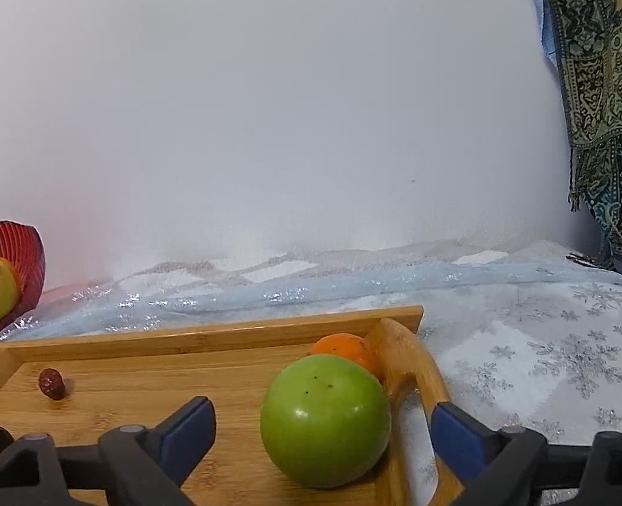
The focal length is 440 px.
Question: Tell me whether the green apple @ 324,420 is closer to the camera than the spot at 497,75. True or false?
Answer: true

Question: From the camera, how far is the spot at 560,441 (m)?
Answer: 0.190 meters

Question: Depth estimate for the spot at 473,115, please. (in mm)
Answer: 554 millimeters

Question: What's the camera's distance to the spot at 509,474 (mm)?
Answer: 69 millimeters

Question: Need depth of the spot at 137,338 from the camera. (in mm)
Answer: 316 millimeters

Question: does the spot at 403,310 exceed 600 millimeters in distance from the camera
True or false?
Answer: false

